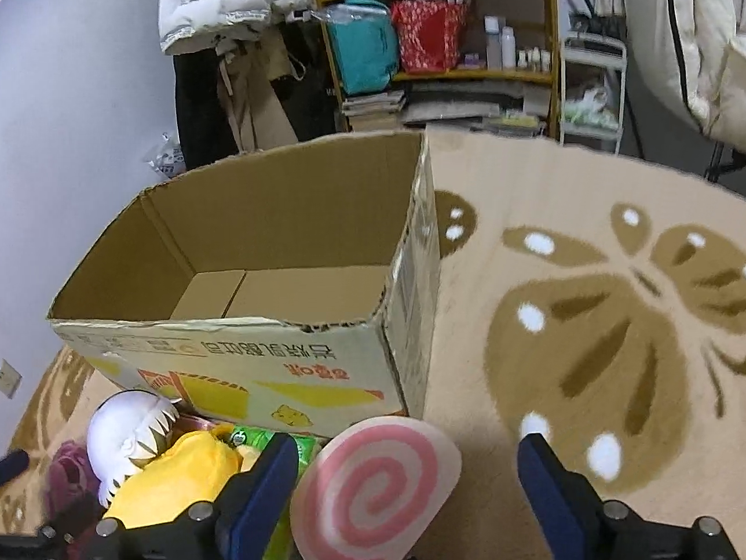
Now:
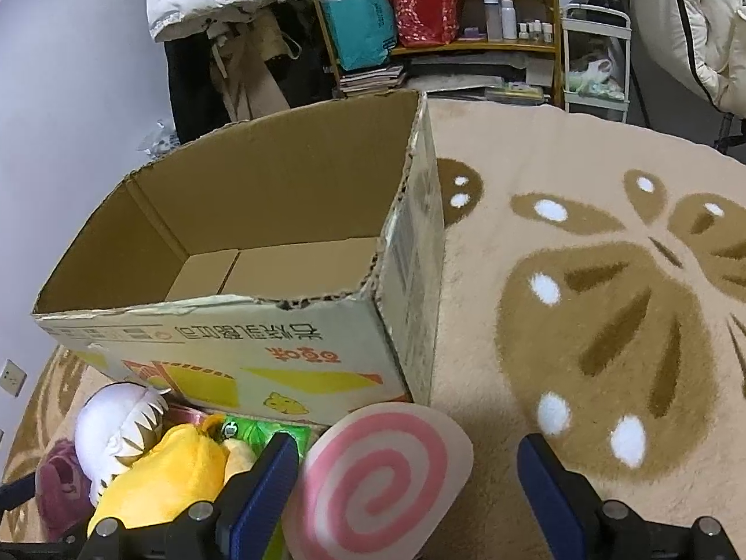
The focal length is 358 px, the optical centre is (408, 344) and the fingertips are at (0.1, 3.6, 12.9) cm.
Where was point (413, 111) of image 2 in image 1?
[416, 154]
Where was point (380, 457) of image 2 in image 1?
[379, 464]
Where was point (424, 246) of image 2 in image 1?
[422, 276]
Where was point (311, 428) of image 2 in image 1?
[314, 439]
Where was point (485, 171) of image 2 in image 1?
[479, 204]
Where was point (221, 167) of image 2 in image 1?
[234, 192]
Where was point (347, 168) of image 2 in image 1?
[353, 201]
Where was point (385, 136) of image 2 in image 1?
[390, 177]
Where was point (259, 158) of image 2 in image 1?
[270, 187]
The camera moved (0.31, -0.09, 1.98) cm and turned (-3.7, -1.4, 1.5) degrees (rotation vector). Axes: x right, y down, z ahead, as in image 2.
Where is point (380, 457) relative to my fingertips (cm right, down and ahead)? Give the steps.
In image 1: (379, 464)
Lens distortion: small
Corrected for the turn = (379, 464) rotated by (3.7, 1.4, -1.5) degrees = (391, 439)
Parallax in y = 439 - 457 = -18 px
Pixels from centre = 439 - 344 = 95 px
Depth = (focal length × move down - pixels from centre × move ahead) / parallax = (358 × (-0.09) - 95 × 1.98) / (-18) = (-32.22 - 188.1) / (-18) = -220.32 / (-18) = 12.2 cm
Right of the camera ≈ -1.0 cm
Down from the camera ≈ 4.0 cm
Offset = (right, down, depth) - fingertips = (-1.0, 4.0, 12.2) - (0.1, 3.6, 12.9) = (-1.1, 0.4, -0.7) cm
If I closed now, would that point be between the fingertips? yes
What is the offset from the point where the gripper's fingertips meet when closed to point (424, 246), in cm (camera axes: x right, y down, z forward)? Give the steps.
In image 1: (422, 276)
Lens distortion: small
Corrected for the turn = (422, 276) rotated by (3.7, 1.4, -1.5) degrees = (429, 251)
Parallax in x = 429 - 424 = 5 px, too small to triangulate
Depth by eye ≈ 15.0 cm
Right of the camera = (x - centre x) × depth / focal length = (424 - 408) × 15.0 / 358 = 0.7 cm
Down from the camera = (y - centre y) × depth / focal length = (246 - 344) × 15.0 / 358 = -4.1 cm
Offset = (right, down, depth) - fingertips = (0.7, -4.1, 15.0) - (0.1, 3.6, 12.9) = (0.6, -7.7, 2.1) cm
If I closed now, would that point be between the fingertips? no
